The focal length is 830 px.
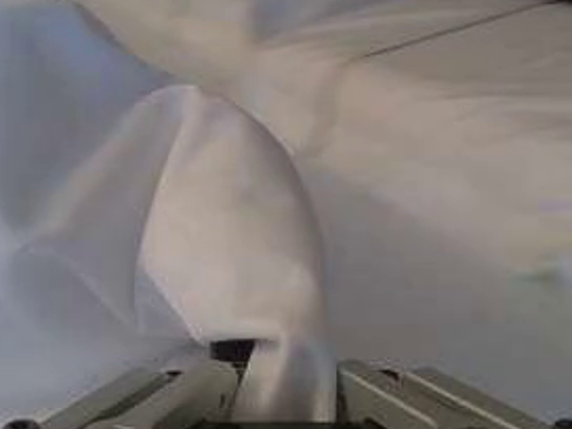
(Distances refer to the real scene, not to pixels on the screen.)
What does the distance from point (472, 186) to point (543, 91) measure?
11.6 cm

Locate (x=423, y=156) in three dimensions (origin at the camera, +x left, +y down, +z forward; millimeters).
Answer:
(-132, -57, 804)

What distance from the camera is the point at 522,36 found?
92.6 cm

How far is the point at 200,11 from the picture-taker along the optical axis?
4.429 feet

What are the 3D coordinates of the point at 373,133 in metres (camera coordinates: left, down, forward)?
(-0.091, -0.085, 0.866)

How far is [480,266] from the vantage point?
71.4 centimetres

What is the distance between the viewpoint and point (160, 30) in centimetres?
145.5

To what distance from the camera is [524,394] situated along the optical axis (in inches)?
22.35

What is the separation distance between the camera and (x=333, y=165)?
2.992 feet

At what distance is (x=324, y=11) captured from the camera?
1.300m

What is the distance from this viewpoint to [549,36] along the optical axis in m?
0.919

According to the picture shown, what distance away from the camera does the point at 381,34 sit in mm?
981

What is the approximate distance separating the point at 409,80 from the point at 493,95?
0.100 m

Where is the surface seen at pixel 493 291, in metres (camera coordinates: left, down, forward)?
(-0.165, 0.060, 0.676)
